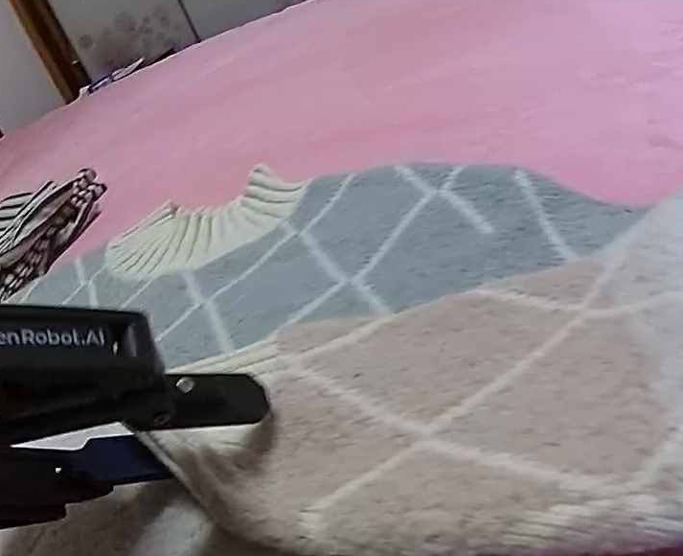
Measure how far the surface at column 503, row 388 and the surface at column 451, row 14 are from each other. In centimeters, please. 68.3 cm
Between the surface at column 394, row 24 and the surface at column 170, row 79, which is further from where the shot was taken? the surface at column 170, row 79
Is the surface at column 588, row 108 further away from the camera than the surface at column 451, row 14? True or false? false
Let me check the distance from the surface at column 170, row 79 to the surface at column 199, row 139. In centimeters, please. 69.6 cm
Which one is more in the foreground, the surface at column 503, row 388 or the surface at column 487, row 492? the surface at column 487, row 492
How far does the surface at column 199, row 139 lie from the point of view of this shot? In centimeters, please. 64.4 cm
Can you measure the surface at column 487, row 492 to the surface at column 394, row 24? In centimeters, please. 76.5 cm
